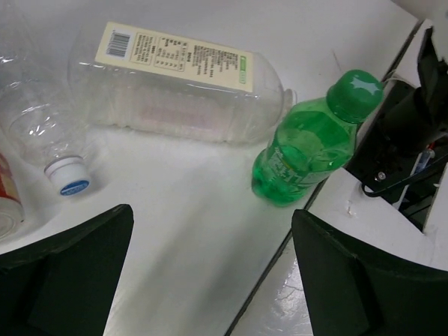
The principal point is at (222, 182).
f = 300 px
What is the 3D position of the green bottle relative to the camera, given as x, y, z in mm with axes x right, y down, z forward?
[67, -29, 220]
